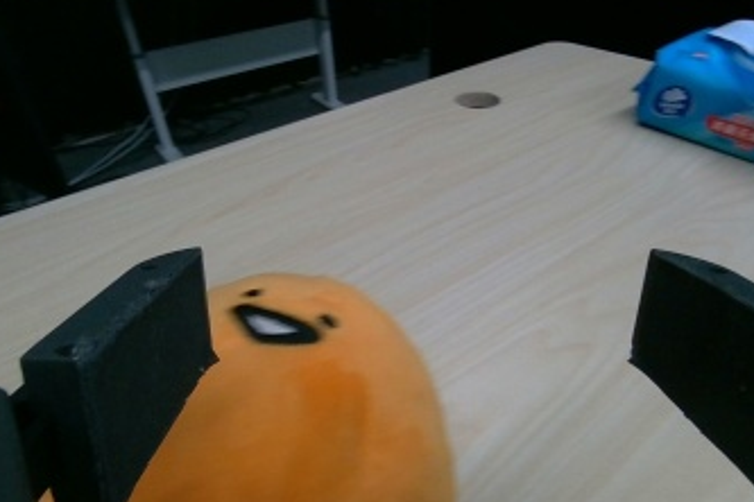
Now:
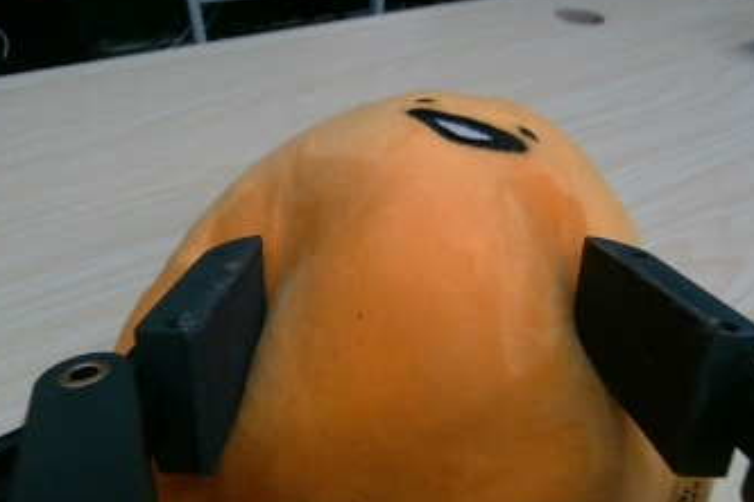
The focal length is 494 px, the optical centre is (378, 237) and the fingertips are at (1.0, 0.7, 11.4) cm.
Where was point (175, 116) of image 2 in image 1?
[100, 258]
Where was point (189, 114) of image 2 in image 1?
[113, 253]
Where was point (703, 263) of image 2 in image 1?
[557, 350]
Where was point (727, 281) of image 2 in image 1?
[577, 366]
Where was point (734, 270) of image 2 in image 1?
[584, 353]
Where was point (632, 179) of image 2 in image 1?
[505, 271]
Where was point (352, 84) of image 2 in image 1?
[263, 203]
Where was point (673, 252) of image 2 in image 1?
[532, 343]
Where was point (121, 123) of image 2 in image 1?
[50, 271]
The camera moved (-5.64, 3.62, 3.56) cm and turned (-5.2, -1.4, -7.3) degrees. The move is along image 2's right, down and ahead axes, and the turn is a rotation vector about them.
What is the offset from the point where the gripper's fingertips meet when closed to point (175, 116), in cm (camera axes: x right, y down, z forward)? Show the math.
Match in image 1: (100, 258)
Lens distortion: small
Without the rotation = (100, 258) rotated by (5.2, 1.4, 7.3) degrees = (117, 179)
Shift in y = 179 - 116 = 63 px
Pixels from centre = 179 - 237 = -58 px
Depth = (focal length * move down - pixels from centre * move ahead) / shift = (494 * 3.62 - (-58) * 3.56) / 63 = (1788.28 - (-206.48)) / 63 = 1994.76 / 63 = 31.7 cm
Right of the camera ~ -13.1 cm
Down from the camera ~ -7.9 cm
Offset = (right, down, depth) - fingertips = (-13.1, -7.9, 31.7) - (1.0, 0.7, 11.4) = (-14.1, -8.6, 20.3) cm
Between the fingers? no
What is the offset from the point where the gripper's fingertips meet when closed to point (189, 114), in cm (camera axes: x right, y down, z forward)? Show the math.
Match in image 1: (113, 253)
Lens distortion: small
Without the rotation = (113, 253) rotated by (5.2, 1.4, 7.3) degrees = (130, 176)
Shift in y = 176 - 114 = 62 px
Pixels from centre = 176 - 237 = -61 px
Depth = (focal length * move down - pixels from centre * move ahead) / shift = (494 * 3.62 - (-61) * 3.56) / 62 = (1788.28 - (-217.16)) / 62 = 2005.44 / 62 = 32.3 cm
Right of the camera ~ -12.5 cm
Down from the camera ~ -8.2 cm
Offset = (right, down, depth) - fingertips = (-12.5, -8.2, 32.3) - (1.0, 0.7, 11.4) = (-13.5, -8.9, 20.9) cm
Between the fingers? no
